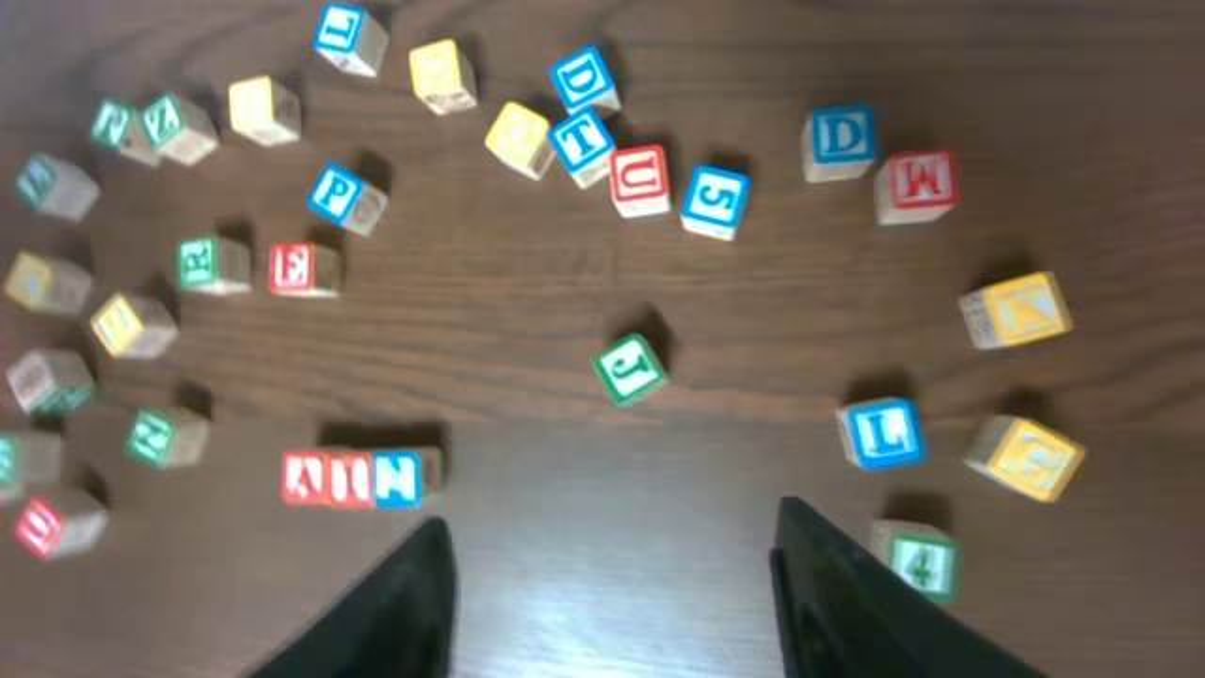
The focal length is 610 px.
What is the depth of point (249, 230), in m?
0.420
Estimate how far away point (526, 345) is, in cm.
37.7
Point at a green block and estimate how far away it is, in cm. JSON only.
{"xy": [629, 370], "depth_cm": 33.3}
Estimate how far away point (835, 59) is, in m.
0.355
